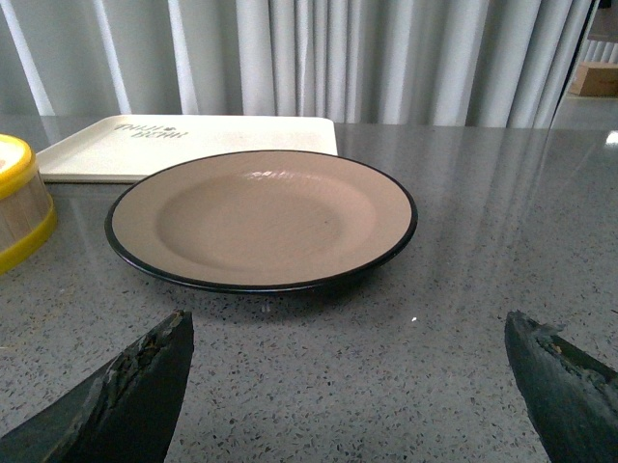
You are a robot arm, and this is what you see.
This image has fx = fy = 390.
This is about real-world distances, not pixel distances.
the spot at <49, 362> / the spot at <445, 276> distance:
26.7 cm.
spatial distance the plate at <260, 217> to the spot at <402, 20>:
47.4 cm.
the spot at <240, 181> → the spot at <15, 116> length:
63.0 cm.
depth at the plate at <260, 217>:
33.2 cm.
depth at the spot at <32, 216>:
31.4 cm.
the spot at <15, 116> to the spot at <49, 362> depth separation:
50.2 cm.
